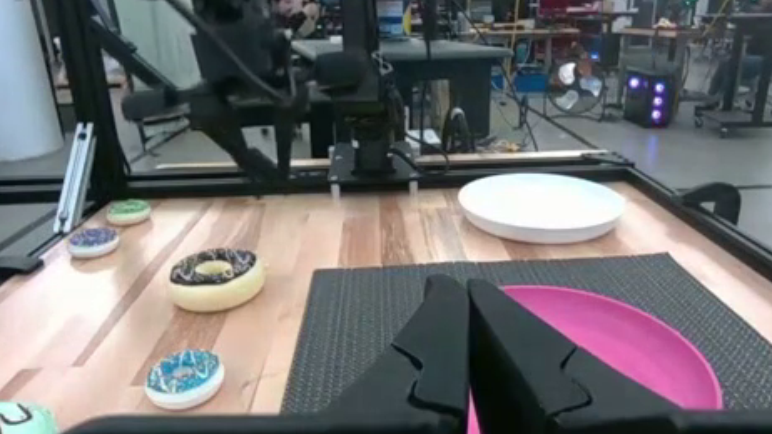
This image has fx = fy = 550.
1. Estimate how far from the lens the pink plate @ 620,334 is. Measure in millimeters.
396 millimeters
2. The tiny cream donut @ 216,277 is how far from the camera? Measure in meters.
0.460 meters
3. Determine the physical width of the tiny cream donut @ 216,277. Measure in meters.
0.075 meters
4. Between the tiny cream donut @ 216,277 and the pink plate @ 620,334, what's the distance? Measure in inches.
12.8 inches
